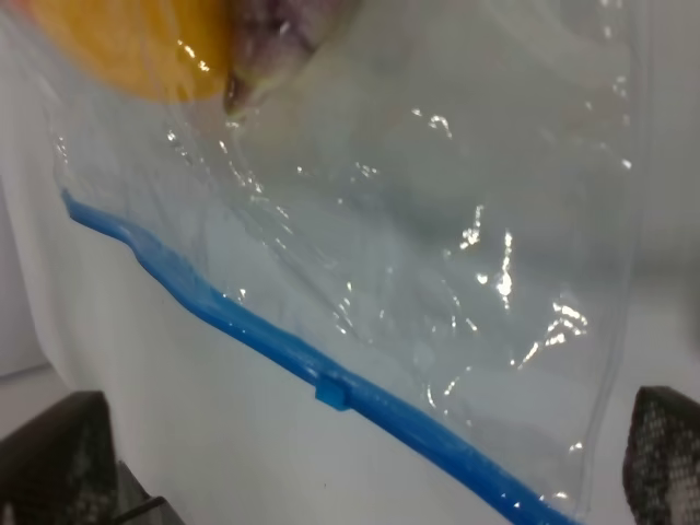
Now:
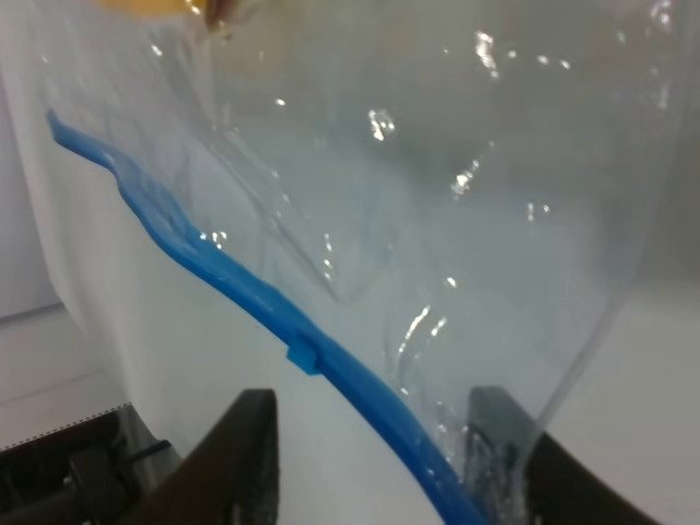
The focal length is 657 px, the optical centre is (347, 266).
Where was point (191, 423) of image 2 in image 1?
[188, 478]
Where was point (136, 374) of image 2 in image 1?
[129, 431]
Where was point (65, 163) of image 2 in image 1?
[58, 225]
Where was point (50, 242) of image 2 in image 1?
[40, 302]
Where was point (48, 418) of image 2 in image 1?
hidden
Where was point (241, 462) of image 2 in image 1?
on the gripper
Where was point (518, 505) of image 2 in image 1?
on the gripper
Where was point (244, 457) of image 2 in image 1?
on the gripper
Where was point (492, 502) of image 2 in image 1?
on the gripper
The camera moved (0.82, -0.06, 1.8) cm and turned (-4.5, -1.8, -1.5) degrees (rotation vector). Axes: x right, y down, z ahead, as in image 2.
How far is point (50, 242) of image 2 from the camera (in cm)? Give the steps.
In image 1: (40, 302)
Lens distortion: small
With the camera's turn undone = (40, 302) rotated by (4.5, 1.8, 1.5) degrees = (65, 243)
Parallax in x = 65 - 50 = 15 px
Pixels from centre = 65 - 347 = -282 px
Depth = (focal length · move right - pixels from centre · move ahead) / parallax = (657 · 0.82 - (-282) · 1.8) / 15 = (538.74 - (-507.6)) / 15 = 1046.34 / 15 = 69.8 cm
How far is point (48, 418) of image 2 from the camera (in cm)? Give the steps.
In image 1: hidden, so can't triangulate
Depth by eye ≈ 143.4 cm
